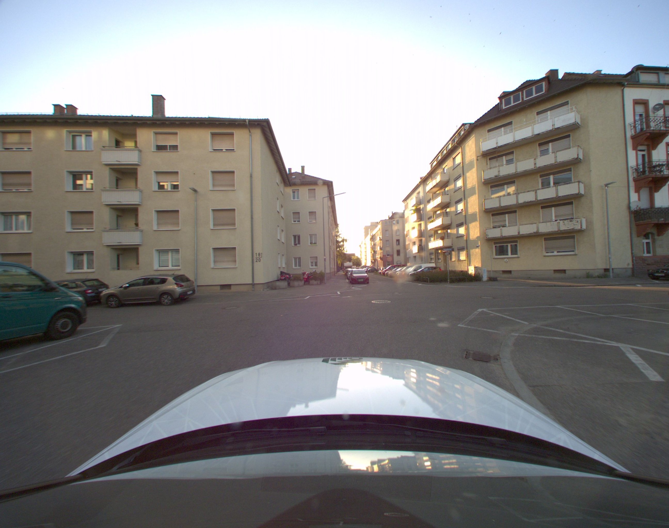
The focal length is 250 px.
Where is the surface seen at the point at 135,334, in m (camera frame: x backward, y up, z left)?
(-6.25, -1.78, 5.10)

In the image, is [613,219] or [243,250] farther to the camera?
[613,219]

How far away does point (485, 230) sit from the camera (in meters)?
24.7

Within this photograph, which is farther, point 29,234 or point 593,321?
point 29,234

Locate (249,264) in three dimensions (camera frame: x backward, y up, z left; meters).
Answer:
(-17.85, -0.15, 6.42)

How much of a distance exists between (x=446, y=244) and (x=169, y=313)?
99.5 feet

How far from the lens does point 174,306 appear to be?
13519 millimetres

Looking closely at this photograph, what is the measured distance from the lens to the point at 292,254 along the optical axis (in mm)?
34642

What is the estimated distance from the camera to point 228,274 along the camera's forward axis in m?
17.7

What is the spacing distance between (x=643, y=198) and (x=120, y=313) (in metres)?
37.3

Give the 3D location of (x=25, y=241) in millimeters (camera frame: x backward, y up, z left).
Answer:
(-16930, 1400, 21190)

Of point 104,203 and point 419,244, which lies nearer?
point 104,203

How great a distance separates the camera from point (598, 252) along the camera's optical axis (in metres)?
19.8

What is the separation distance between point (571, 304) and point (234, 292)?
18.1 meters

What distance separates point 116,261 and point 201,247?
6.22 m

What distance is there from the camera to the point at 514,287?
673 inches

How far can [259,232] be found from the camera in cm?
1797

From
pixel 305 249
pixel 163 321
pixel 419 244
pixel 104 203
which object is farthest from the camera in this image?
pixel 419 244

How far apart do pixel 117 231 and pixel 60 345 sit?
651 inches

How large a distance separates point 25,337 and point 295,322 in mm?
5847

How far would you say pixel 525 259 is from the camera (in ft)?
75.5

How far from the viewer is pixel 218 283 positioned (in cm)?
1738

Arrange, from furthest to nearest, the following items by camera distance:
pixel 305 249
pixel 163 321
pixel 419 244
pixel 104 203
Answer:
pixel 419 244 → pixel 305 249 → pixel 104 203 → pixel 163 321
